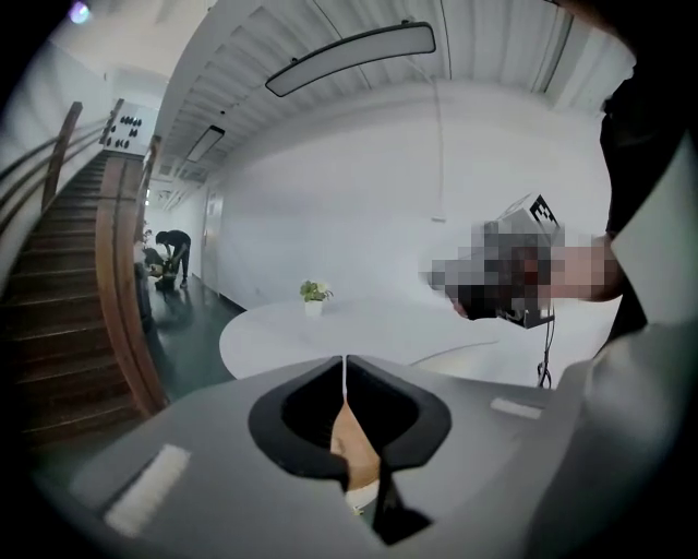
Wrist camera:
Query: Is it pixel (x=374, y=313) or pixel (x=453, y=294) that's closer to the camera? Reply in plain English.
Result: Pixel (x=453, y=294) is closer.
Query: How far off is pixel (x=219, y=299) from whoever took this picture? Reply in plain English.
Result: That's 230.8 centimeters.
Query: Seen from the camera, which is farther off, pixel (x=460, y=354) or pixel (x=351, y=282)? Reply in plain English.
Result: That's pixel (x=351, y=282).
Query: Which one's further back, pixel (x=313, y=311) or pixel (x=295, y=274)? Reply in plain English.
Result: It would be pixel (x=295, y=274).
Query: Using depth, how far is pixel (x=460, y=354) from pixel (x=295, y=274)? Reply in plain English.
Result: Looks like 140.5 centimeters.
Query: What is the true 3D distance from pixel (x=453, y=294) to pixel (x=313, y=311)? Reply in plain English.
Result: Best guess: 52.7 centimeters.
